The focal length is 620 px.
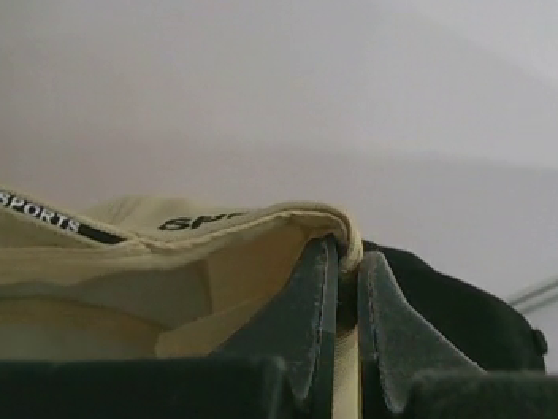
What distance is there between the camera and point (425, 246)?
864 millimetres

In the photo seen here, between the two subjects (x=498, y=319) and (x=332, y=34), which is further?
(x=332, y=34)

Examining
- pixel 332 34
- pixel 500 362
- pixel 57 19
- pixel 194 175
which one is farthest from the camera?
pixel 194 175

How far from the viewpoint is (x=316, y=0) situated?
558mm

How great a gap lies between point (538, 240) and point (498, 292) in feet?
0.430

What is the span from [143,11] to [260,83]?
0.131 metres

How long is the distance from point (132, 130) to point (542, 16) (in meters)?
0.434

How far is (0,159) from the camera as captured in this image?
0.640 metres

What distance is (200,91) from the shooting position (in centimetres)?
61.2

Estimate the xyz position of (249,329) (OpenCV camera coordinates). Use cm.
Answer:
(-0.4, 1.8, 9.4)

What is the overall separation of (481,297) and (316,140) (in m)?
0.371

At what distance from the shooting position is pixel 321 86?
2.068 ft

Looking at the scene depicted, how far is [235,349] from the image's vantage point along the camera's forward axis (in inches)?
3.38

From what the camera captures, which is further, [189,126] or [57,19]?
[189,126]

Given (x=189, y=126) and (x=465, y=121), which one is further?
(x=465, y=121)

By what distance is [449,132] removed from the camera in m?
0.705

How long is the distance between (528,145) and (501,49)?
0.163 meters

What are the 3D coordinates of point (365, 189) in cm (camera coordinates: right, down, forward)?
(10.7, -2.5, 75.6)

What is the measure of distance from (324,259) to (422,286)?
230 millimetres

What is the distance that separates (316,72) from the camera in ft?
2.020

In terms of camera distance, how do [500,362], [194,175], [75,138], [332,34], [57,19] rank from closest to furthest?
1. [500,362]
2. [57,19]
3. [332,34]
4. [75,138]
5. [194,175]

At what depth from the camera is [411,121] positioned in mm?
685

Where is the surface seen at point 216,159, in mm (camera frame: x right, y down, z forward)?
(-66, -55, 683)
